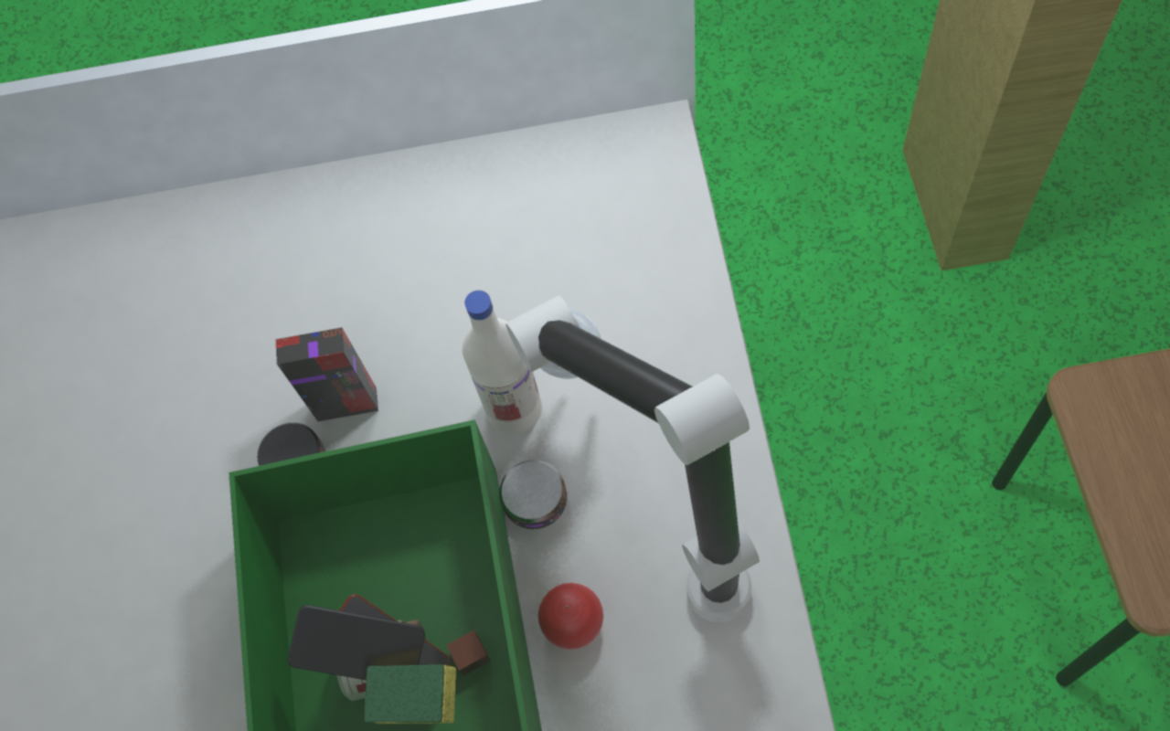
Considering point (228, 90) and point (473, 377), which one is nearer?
point (473, 377)

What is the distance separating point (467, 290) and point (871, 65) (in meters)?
1.495

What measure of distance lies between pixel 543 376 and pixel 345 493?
1.008 feet

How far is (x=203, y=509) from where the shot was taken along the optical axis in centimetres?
164.2

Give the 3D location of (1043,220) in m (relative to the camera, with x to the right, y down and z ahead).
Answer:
(0.977, -0.309, 2.639)

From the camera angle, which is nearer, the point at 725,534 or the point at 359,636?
the point at 725,534

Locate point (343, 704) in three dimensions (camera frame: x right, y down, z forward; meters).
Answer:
(-0.295, 0.414, 1.511)

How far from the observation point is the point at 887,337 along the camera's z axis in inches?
100.49

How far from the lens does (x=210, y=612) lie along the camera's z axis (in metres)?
1.579

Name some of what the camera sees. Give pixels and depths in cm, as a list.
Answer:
- box [327,374]: 156.3 cm
- can [533,494]: 157.4 cm

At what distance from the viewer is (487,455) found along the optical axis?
60.84 inches

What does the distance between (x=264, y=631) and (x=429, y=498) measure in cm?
27.4

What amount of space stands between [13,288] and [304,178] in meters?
0.453

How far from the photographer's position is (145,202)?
1865 mm

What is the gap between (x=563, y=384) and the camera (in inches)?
65.97

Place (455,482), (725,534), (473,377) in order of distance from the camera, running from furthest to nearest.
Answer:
(455,482), (473,377), (725,534)

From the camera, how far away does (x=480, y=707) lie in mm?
1496

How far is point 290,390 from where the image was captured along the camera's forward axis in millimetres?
1707
